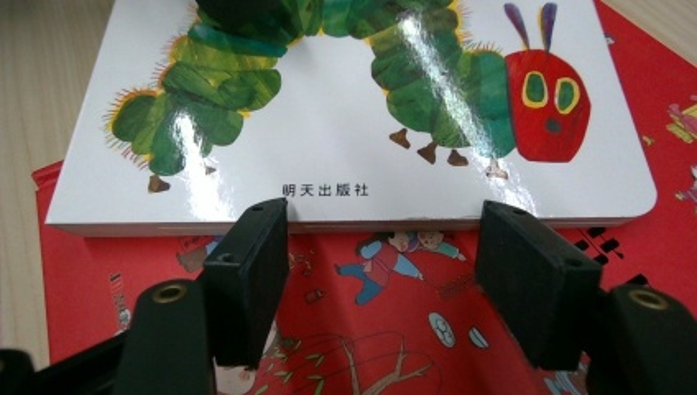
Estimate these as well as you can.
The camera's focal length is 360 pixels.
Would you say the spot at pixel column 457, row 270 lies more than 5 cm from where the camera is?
Yes
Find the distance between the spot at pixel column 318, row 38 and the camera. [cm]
11.1 cm
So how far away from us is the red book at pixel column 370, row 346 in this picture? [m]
0.099 m
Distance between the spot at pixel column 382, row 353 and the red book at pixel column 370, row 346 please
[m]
0.004 m
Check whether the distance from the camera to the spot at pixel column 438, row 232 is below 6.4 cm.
No
